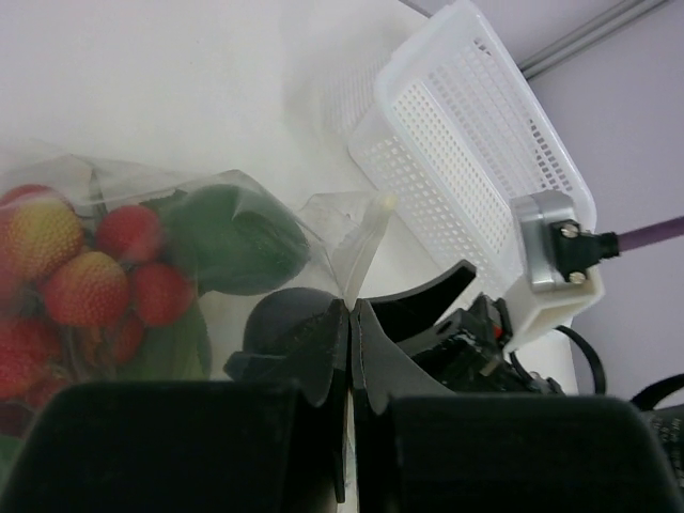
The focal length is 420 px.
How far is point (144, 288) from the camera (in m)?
0.243
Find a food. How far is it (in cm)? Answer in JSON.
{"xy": [87, 293], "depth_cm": 22.5}
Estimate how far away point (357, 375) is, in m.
0.082
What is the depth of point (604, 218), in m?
0.684
